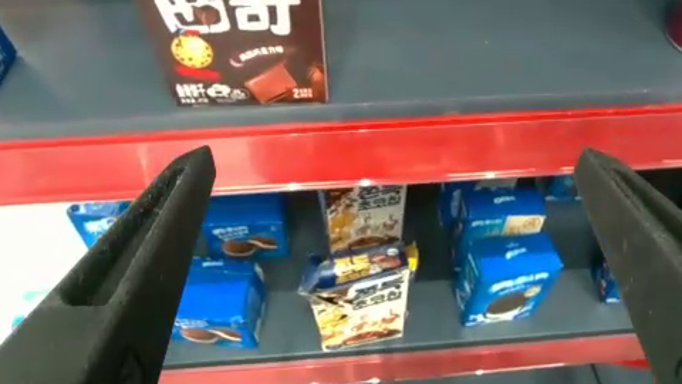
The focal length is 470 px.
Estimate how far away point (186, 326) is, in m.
0.562
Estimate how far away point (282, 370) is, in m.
0.591
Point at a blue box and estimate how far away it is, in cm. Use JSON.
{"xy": [510, 269], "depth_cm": 52.1}
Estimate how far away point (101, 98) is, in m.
0.274
